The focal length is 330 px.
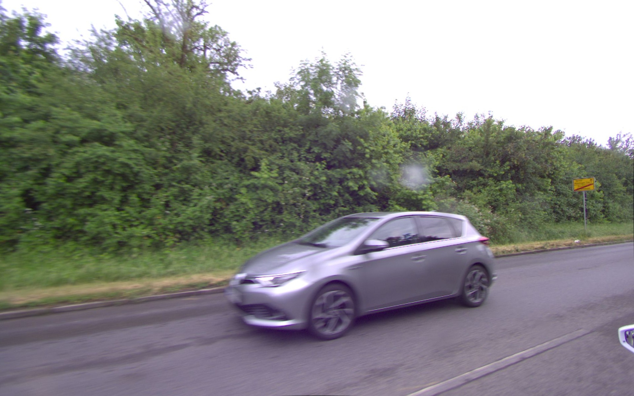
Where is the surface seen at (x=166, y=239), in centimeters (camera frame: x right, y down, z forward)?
(-411, 100, 878)

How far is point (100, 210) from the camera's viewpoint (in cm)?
845

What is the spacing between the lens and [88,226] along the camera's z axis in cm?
783

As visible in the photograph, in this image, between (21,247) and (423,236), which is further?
(21,247)

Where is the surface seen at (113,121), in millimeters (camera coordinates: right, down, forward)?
(-5227, -1915, 8258)

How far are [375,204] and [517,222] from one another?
7.73 metres

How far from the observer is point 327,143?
40.0 ft

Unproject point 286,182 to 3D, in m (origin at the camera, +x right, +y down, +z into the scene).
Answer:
(-1.16, -0.59, 11.35)

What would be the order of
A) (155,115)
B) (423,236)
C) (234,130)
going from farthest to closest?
(234,130), (155,115), (423,236)

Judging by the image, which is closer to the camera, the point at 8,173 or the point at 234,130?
the point at 8,173

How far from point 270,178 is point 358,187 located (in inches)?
145

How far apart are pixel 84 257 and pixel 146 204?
2.05 m

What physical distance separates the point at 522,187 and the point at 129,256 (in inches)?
776

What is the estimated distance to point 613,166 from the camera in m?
24.9

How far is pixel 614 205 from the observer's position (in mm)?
24748

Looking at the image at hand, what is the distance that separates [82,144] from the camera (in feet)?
28.1

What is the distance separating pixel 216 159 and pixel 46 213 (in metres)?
4.58

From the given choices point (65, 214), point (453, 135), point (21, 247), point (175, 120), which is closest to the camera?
point (21, 247)

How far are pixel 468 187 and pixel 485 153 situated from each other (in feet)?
7.38

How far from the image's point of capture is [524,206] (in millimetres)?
16342

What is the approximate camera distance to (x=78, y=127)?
332 inches

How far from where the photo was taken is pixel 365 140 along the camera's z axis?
1451 centimetres

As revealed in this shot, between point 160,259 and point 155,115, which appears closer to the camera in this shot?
point 160,259
